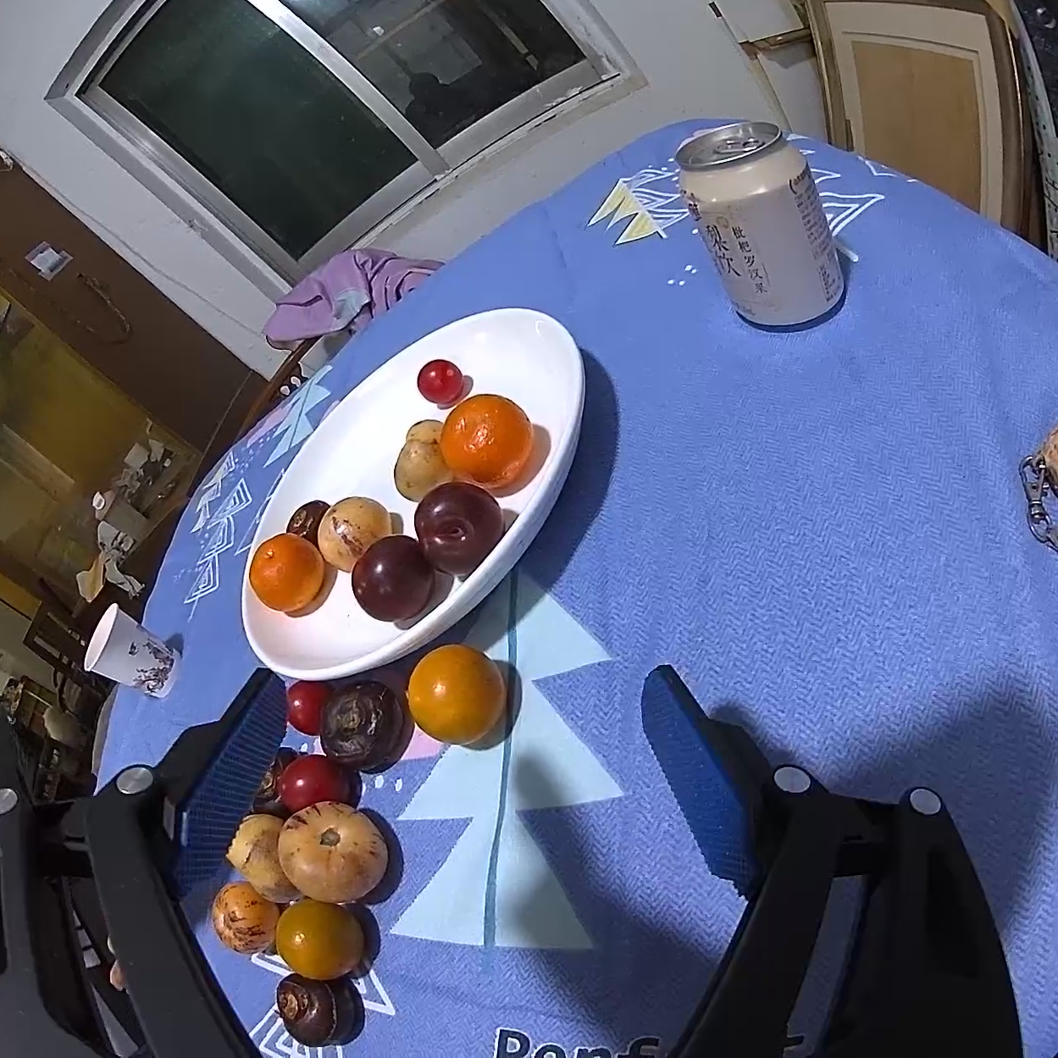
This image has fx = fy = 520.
For a time-of-flight sensor at the lens, would the cherry tomato at (440, 381) or the orange at (457, 694) return its echo earlier? Answer the orange at (457, 694) or the cherry tomato at (440, 381).
the orange

To touch the pale ribbed fruit at (333, 853), would the camera have to travel farther than the cherry tomato at (440, 381) is from it?
no

